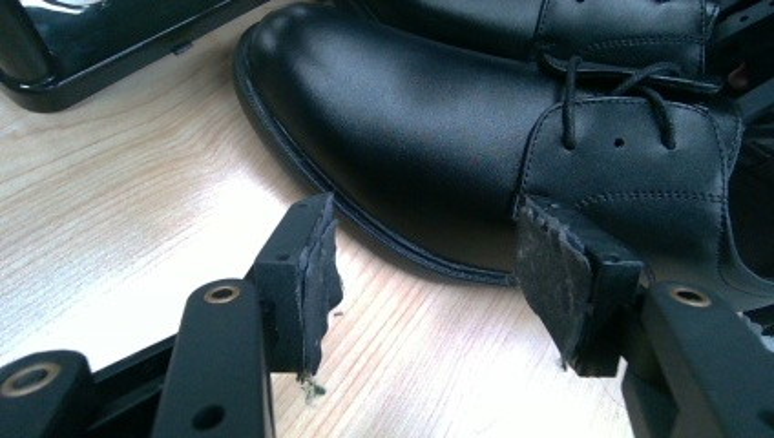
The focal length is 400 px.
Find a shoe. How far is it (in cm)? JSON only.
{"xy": [428, 128], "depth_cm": 15.7}
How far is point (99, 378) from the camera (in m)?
0.061
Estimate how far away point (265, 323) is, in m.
0.074
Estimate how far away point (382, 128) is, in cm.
15.9
